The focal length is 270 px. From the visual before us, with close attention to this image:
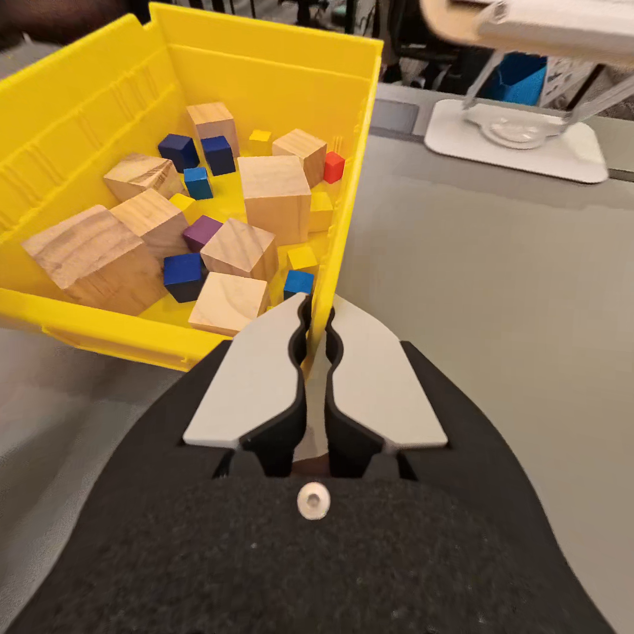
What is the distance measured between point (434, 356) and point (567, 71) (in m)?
2.406

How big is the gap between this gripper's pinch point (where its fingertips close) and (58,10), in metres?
1.060

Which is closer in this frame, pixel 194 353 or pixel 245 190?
pixel 194 353

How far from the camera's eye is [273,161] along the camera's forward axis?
21.1 centimetres

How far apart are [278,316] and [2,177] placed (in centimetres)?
19.4

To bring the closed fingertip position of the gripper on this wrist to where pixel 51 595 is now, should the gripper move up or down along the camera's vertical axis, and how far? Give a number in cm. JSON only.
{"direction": "down", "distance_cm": 5.3}

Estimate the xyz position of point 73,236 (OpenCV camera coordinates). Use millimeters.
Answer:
(-149, -49, 163)

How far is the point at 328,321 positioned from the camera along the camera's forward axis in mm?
107

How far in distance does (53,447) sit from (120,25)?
31.7 cm

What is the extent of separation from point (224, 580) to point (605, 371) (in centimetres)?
28.8

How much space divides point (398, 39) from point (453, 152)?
1410 mm

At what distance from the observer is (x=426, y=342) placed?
0.216m

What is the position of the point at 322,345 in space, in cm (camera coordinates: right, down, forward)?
(0.4, 2.3, 21.2)

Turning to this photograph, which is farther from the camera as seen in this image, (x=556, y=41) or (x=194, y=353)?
(x=556, y=41)

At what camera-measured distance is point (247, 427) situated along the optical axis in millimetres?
66

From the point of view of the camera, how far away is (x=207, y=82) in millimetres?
270

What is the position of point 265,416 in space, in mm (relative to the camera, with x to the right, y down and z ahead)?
(-13, 26, 68)

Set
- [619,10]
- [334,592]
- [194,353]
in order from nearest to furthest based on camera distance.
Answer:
[334,592] → [194,353] → [619,10]

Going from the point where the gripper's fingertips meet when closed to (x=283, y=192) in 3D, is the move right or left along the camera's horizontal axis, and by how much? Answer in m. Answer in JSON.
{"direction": "left", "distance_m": 0.024}

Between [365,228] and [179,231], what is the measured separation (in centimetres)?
17.8

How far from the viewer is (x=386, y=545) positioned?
4.4 centimetres

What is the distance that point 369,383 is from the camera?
79mm

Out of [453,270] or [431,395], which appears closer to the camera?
[431,395]

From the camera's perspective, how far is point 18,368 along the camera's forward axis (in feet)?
0.651

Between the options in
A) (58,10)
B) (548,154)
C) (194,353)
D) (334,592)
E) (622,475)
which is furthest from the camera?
(58,10)

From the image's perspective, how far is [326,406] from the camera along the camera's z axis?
0.075m

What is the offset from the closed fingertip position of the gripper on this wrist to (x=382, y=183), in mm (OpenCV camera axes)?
(81, -152, 180)
